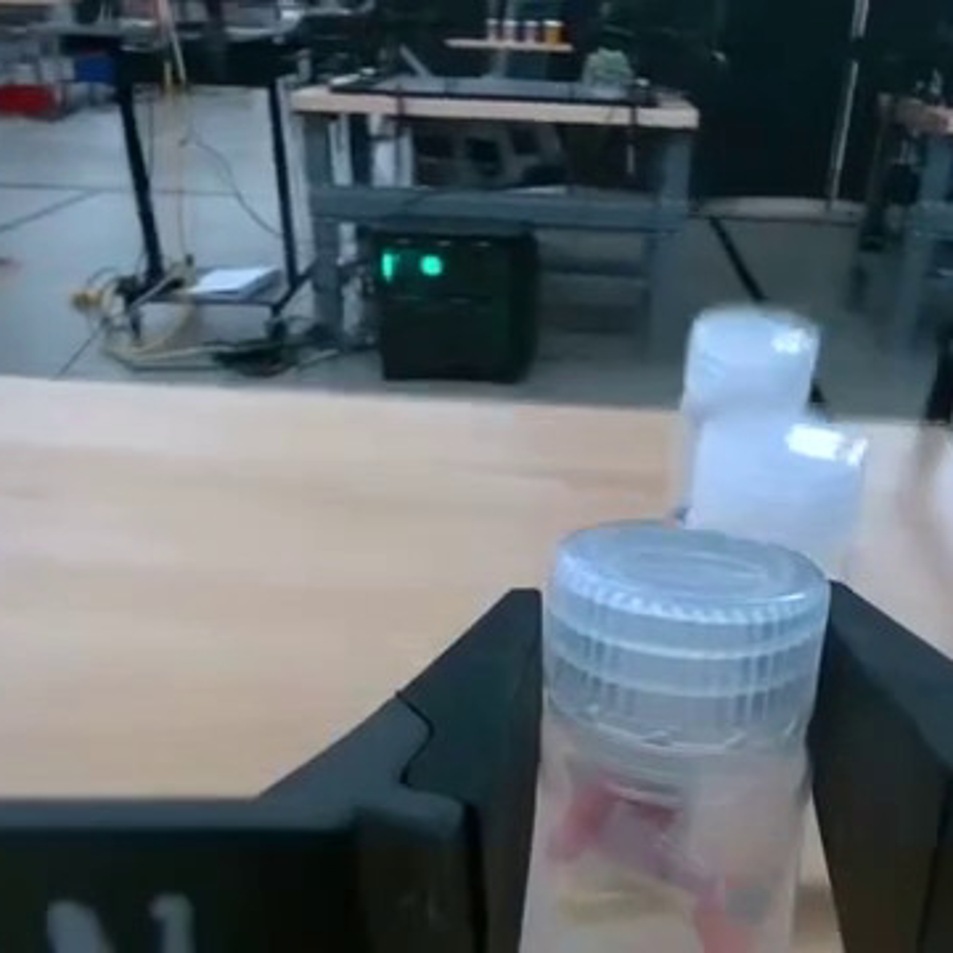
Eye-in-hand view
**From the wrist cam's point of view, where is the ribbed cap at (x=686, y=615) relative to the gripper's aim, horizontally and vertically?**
right: 2 mm and up: 13 mm

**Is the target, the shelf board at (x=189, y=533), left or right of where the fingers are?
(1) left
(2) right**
1

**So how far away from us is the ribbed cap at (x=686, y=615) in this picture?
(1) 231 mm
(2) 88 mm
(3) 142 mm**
2

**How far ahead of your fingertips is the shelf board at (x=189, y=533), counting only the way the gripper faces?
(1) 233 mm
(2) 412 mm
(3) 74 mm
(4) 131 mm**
4

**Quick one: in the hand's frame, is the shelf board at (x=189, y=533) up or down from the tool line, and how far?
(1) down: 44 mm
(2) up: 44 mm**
1

